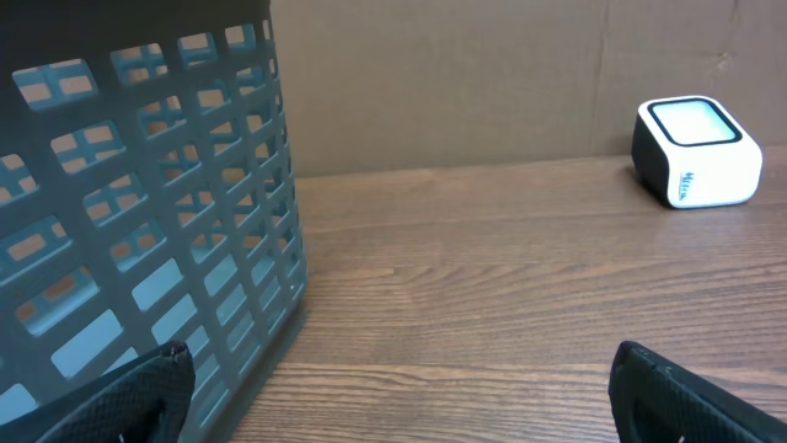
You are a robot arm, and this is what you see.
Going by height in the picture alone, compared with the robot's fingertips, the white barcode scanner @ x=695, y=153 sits higher.
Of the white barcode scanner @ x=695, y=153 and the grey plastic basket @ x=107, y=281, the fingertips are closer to the grey plastic basket.
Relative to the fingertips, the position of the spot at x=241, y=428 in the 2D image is lower.
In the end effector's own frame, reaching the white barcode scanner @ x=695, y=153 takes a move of 12.0 inches to the right, 1.6 inches down and 12.7 inches forward.
